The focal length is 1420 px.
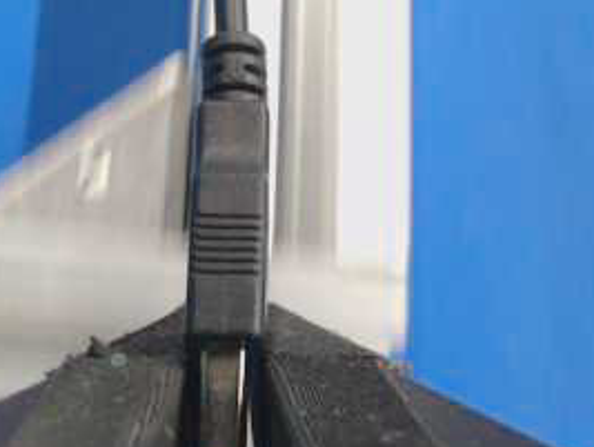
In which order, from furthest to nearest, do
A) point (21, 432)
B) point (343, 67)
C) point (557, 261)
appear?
point (557, 261) → point (343, 67) → point (21, 432)

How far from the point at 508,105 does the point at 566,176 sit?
0.049 ft

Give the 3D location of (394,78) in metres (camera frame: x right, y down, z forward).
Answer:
(0.014, -0.020, 0.199)

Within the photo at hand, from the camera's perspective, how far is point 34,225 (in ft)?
0.599

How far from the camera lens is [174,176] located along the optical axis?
0.190 m

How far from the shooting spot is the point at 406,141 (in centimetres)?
19.5

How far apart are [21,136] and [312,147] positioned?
4.9 centimetres

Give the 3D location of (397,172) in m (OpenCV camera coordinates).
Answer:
(0.013, -0.007, 0.192)

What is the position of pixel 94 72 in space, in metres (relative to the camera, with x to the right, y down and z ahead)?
(-0.032, -0.024, 0.221)

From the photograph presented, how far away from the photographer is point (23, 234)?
0.592 feet

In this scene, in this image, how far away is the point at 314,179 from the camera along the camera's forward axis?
0.624 feet

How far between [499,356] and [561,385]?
1.0 cm

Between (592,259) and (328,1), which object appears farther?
(592,259)

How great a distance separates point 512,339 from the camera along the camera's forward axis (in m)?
0.219

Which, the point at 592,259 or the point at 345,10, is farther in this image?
the point at 592,259

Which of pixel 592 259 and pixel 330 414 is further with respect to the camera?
pixel 592 259

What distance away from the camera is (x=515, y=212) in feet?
0.748

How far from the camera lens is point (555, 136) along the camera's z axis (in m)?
0.235

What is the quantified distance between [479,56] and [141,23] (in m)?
0.057

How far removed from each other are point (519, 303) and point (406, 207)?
4.0 cm

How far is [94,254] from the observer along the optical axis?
17.8 centimetres

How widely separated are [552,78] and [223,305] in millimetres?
116

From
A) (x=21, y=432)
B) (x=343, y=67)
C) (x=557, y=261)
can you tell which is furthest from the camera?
(x=557, y=261)
